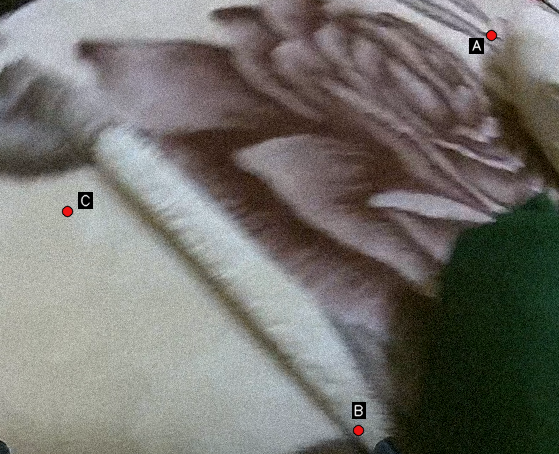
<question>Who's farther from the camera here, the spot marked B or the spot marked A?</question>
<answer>The spot marked A.</answer>
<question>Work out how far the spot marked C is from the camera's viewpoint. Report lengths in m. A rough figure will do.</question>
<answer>About 0.21 m.</answer>
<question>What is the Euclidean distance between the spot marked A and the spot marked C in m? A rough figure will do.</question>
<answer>About 0.63 m apart.</answer>
